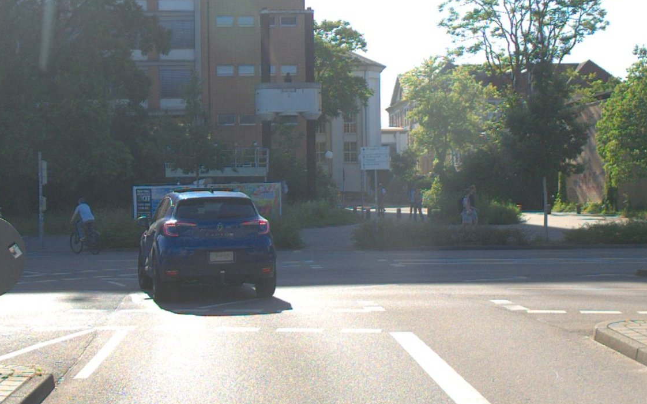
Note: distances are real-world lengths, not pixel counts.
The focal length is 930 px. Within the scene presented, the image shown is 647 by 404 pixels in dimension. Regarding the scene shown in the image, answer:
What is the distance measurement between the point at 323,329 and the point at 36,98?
3659 centimetres

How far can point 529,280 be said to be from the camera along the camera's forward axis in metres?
16.4

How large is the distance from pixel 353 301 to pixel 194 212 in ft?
8.18

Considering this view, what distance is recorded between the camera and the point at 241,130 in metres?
71.1

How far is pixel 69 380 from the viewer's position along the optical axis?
7518 mm

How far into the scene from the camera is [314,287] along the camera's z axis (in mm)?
15093

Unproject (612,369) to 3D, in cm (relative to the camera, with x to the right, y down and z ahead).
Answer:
(242, 133, 791)

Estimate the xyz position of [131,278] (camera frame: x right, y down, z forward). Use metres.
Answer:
(-3.90, 1.48, 18.83)

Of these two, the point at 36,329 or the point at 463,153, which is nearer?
the point at 36,329

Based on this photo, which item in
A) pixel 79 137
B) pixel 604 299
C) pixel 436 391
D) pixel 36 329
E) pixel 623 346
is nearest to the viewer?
pixel 436 391

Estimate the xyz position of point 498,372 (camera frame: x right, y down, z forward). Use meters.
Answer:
(1.45, 1.34, 7.82)

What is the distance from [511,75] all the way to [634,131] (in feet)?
87.4

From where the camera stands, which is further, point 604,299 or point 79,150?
point 79,150

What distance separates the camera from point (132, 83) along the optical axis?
1969 inches

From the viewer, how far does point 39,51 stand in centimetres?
4282

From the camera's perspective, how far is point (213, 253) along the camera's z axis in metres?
13.0

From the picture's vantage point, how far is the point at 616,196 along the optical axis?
159 ft

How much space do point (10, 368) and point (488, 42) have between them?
197 ft

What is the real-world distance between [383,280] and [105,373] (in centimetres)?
946

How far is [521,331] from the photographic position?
32.1 feet

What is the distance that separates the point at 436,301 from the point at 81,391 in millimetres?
6413

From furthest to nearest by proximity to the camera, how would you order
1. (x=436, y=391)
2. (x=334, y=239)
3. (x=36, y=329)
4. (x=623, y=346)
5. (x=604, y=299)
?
1. (x=334, y=239)
2. (x=604, y=299)
3. (x=36, y=329)
4. (x=623, y=346)
5. (x=436, y=391)

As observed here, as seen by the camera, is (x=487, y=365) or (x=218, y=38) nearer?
(x=487, y=365)
